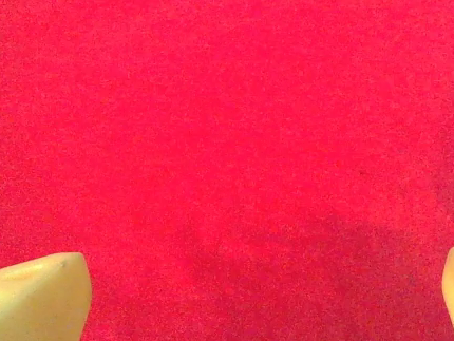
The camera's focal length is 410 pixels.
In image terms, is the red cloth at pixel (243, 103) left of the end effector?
Yep
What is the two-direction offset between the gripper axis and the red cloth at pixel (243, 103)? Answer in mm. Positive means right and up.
[-12, -26]
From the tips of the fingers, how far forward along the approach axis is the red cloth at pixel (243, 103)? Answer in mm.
153
